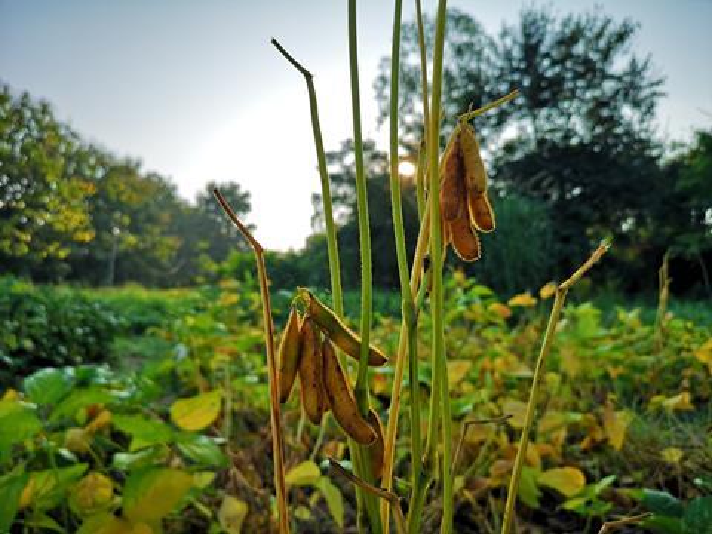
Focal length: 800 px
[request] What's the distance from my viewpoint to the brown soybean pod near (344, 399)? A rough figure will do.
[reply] Looks like 33 cm.
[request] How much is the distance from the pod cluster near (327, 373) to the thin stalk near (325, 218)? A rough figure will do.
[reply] I'd say 7 cm.
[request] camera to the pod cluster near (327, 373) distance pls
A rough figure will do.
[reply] Maybe 33 cm.
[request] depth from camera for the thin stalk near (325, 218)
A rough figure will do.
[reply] Roughly 35 cm from the viewpoint.
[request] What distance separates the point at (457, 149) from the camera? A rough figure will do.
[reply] The point at (457, 149) sits about 35 cm away.
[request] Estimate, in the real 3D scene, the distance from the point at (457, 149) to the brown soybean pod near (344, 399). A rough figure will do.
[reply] They're about 12 cm apart.
